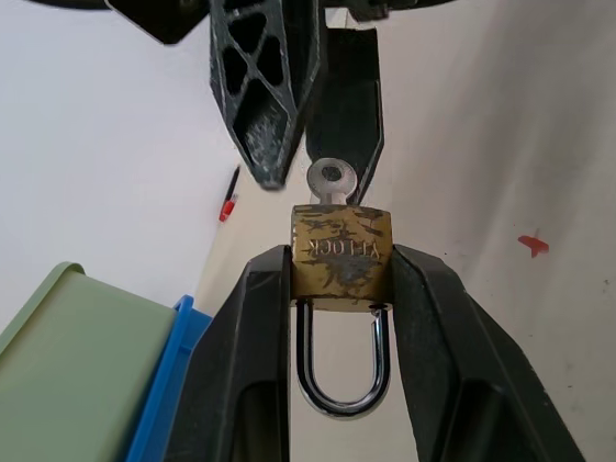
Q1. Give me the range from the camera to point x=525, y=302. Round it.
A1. Somewhere near 6 inches.

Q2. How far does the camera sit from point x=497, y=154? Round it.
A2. That's 8 inches.

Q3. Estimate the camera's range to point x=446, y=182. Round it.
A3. 9 inches from the camera.

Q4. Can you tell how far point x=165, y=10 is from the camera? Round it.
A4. 6 inches from the camera.

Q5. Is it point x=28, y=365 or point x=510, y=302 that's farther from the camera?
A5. That's point x=28, y=365.

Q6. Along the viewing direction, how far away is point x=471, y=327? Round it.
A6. I'd say 3 inches.

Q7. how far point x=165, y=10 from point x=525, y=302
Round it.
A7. Just about 7 inches.

